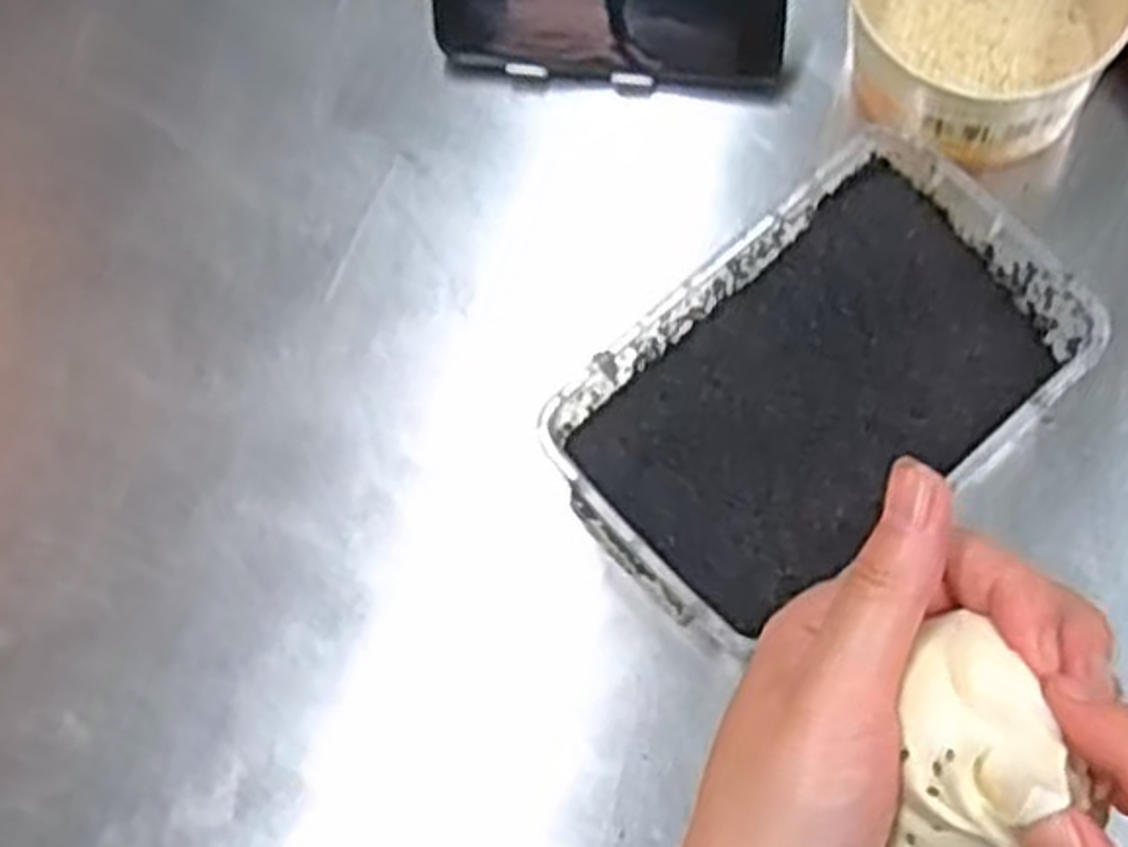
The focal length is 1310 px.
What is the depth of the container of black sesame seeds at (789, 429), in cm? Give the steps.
Endpoints: (615, 562), (1018, 225)
Actual size ≈ 22.3 cm
Size in pixels = √((1018 - 615)² + (562 - 225)²) = 525 px
Depth = focal length × actual size / size in pixels = 1310 × 22.3 / 525 = 55.6 cm
